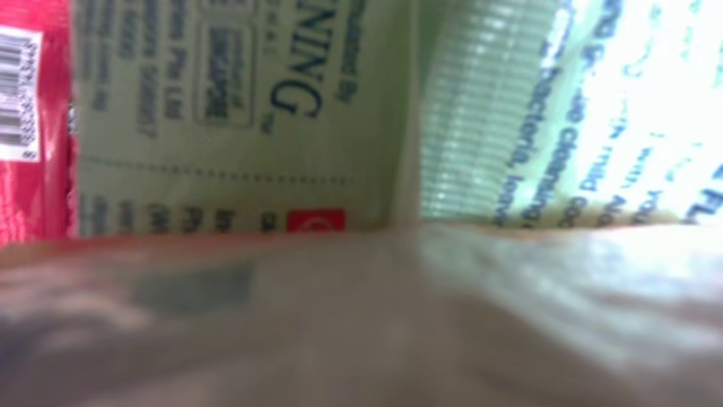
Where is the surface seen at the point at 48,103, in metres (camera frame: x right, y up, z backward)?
(-0.080, 0.026, -0.092)

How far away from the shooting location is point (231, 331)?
0.280 feet

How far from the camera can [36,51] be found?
9.0 centimetres

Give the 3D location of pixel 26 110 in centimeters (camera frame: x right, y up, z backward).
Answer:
(-8.4, 2.4, -9.1)

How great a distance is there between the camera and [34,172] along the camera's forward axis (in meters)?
0.093

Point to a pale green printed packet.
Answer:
(236,113)

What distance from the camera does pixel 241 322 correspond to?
0.086m

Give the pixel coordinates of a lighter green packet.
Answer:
[588,113]

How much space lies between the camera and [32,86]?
91 millimetres

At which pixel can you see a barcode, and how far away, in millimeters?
(27, 124), 92 millimeters

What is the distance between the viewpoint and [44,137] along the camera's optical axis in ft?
0.304

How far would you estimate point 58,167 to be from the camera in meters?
0.094

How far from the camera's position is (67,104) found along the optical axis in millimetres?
93
